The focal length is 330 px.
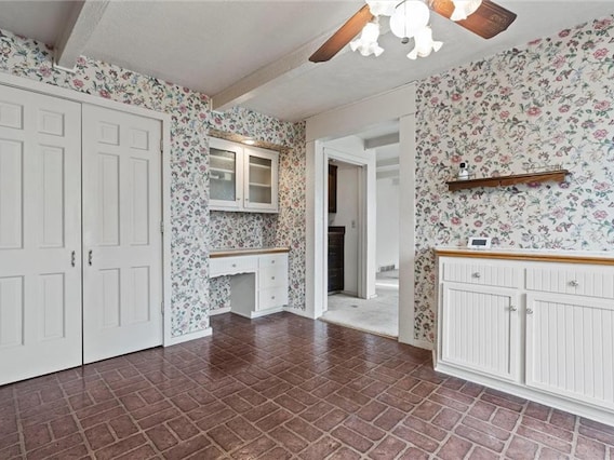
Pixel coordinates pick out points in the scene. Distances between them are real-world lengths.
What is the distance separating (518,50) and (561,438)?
2.64 m

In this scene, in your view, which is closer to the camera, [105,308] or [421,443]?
[421,443]

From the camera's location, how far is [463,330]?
8.37 feet

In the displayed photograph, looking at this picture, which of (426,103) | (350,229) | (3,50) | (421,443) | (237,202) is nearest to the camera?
(421,443)

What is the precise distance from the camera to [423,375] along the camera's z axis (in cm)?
260

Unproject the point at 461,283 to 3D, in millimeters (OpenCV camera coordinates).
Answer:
(1160, 405, 2562)

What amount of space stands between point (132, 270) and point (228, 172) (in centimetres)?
172

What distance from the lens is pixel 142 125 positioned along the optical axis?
2.98m

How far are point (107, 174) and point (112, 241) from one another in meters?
0.58

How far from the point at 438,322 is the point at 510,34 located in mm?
2210

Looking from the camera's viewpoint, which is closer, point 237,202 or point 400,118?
point 400,118

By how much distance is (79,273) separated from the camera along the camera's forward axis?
2629 millimetres

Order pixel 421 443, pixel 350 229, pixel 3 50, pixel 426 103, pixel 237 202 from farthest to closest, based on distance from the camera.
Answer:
pixel 350 229, pixel 237 202, pixel 426 103, pixel 3 50, pixel 421 443

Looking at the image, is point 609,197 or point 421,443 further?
point 609,197

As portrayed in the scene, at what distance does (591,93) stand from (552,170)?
543mm

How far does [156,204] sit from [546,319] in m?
3.19

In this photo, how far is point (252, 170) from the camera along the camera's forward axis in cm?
440

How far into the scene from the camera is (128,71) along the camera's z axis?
2.86m

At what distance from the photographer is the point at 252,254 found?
4040 mm

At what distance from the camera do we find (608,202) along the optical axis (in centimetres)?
229

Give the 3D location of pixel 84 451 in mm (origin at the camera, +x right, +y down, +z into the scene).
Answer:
(-1137, 1135, 1644)

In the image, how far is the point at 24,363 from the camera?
7.78ft

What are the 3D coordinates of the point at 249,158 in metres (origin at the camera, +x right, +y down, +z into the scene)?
(-0.76, -0.94, 4.29)
